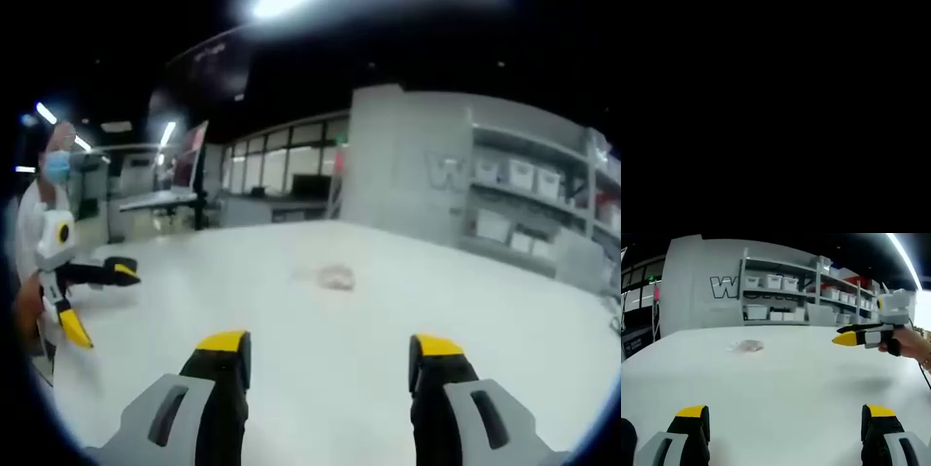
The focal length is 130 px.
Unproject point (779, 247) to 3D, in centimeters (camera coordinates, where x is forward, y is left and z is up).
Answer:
(247.5, -2.8, 244.2)

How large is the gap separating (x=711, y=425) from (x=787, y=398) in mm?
122

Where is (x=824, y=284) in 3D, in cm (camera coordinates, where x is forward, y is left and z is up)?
(306.8, -128.0, 173.9)

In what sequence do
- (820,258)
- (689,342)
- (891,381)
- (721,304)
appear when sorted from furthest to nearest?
(820,258) > (721,304) > (689,342) > (891,381)

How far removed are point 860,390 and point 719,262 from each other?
2988 millimetres

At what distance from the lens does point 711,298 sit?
7.423ft

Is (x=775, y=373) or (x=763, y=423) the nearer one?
(x=763, y=423)

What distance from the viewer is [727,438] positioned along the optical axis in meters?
0.117

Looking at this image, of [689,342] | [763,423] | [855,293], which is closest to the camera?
[763,423]

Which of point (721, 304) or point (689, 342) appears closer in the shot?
point (689, 342)

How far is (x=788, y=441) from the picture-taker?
119 millimetres

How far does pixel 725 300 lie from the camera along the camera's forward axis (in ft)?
7.972

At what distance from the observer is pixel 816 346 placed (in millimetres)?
534

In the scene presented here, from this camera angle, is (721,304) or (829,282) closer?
(721,304)

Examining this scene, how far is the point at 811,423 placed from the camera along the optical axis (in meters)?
0.144

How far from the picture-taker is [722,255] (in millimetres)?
2091

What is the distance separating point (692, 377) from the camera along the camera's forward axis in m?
0.235

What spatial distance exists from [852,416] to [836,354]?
1.028 feet

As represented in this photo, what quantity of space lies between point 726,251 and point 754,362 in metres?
2.920

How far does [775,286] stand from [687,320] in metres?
1.784

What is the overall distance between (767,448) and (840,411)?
0.384ft

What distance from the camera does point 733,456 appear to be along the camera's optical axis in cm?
9.4

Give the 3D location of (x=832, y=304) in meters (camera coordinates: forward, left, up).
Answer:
(3.178, -1.495, 1.223)
